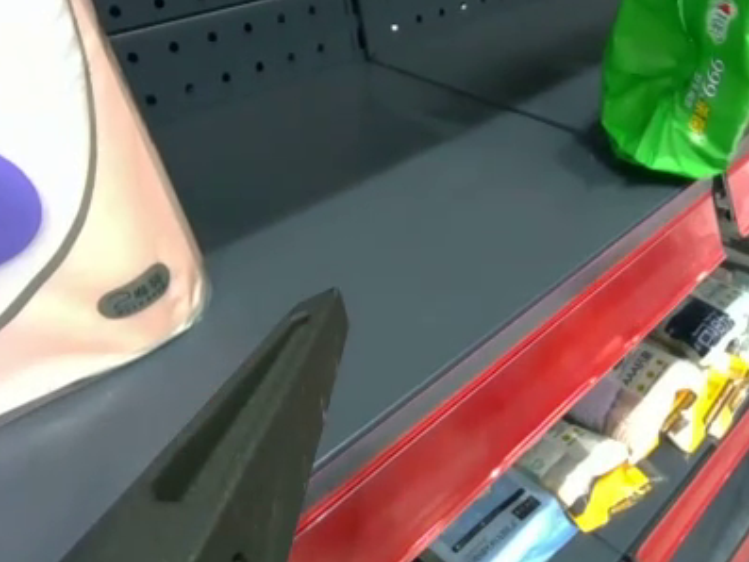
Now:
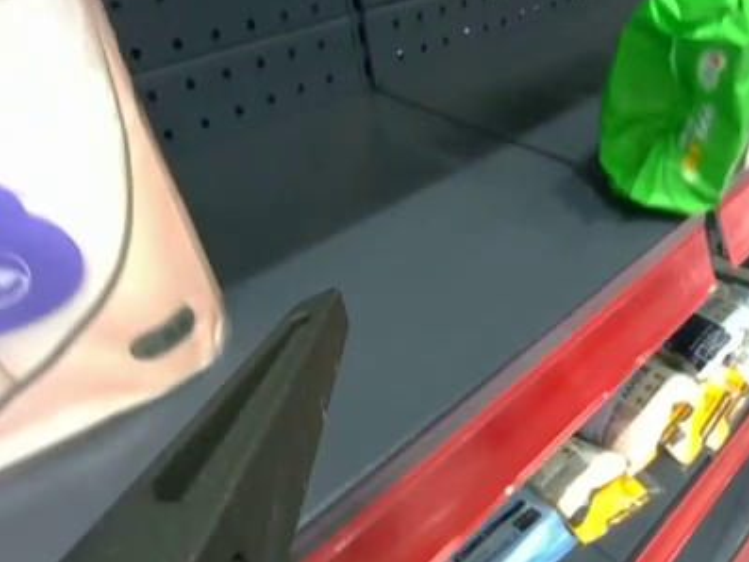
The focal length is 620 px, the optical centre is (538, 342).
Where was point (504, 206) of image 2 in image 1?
[502, 172]
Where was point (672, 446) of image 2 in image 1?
[675, 434]
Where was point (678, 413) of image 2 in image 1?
[680, 401]
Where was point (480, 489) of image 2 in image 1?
[475, 460]
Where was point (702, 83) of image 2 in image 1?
[711, 36]
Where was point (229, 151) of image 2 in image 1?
[215, 119]
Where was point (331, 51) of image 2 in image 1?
[322, 18]
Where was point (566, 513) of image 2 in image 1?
[567, 502]
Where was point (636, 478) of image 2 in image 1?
[638, 466]
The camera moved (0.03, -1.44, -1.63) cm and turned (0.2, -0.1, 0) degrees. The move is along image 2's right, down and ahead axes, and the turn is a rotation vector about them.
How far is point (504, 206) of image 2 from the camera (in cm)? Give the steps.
In image 1: (502, 172)
Lens distortion: small
Without the rotation = (502, 172) rotated by (-0.2, 0.1, 0) degrees = (503, 174)
Disparity in y = 174 - 206 = -32 px
Pixels from centre = 174 - 342 = -168 px
Depth = (focal length * move down - pixels from centre * move ahead) / disparity = (620 * (-1.44) - (-168) * (-1.63)) / (-32) = (-892.8 - 273.84) / (-32) = -1166.64 / (-32) = 36.5 cm
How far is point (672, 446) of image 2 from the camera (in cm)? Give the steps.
In image 1: (675, 434)
Lens distortion: small
Without the rotation = (675, 434) rotated by (-0.2, 0.1, 0) degrees = (676, 436)
Disparity in y = 436 - 446 = -10 px
Pixels from centre = 436 - 342 = 94 px
Depth = (focal length * move down - pixels from centre * move ahead) / disparity = (620 * (-1.44) - 94 * (-1.63)) / (-10) = (-892.8 - (-153.22)) / (-10) = -739.58 / (-10) = 74.0 cm
